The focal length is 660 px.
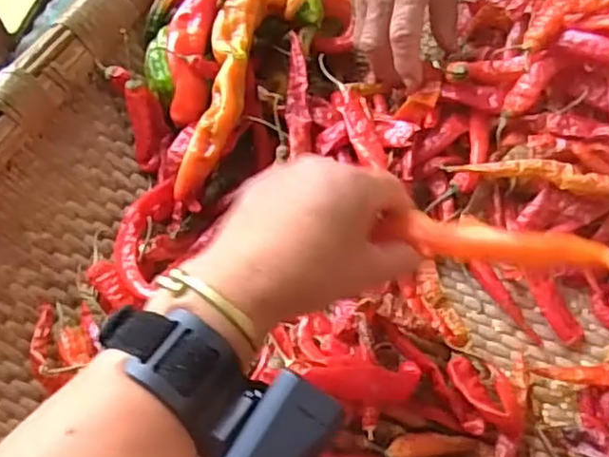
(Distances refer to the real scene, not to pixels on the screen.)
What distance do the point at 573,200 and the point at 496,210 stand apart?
0.048 metres

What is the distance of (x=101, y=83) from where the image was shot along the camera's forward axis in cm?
48.6

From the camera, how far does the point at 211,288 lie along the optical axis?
0.936 ft

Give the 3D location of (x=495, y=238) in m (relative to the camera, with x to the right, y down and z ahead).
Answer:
(0.095, 0.005, 0.337)

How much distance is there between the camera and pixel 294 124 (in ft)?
1.538

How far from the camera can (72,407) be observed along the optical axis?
0.257 metres

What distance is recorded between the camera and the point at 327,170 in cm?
32.6

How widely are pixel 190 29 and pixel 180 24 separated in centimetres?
1.2

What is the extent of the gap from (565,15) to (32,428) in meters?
0.396

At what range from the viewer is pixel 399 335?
0.412m

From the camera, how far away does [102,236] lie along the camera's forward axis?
45.8 centimetres

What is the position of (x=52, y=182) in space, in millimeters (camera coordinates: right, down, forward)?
(-172, -31, 445)

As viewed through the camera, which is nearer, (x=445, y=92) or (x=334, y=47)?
(x=445, y=92)

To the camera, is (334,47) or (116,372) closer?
(116,372)

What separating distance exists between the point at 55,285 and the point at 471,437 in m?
0.275

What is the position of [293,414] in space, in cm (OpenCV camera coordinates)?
(-0.5, 7.7, 27.7)

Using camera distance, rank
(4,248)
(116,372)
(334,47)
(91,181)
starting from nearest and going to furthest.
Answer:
(116,372), (4,248), (91,181), (334,47)

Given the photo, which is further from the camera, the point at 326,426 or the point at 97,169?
the point at 97,169

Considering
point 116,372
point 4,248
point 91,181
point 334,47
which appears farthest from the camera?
point 334,47

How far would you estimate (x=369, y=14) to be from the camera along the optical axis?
48.2 cm

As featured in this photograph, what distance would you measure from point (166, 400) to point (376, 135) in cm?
26.9

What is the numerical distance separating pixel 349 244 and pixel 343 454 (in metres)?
0.144

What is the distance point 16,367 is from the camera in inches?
15.89
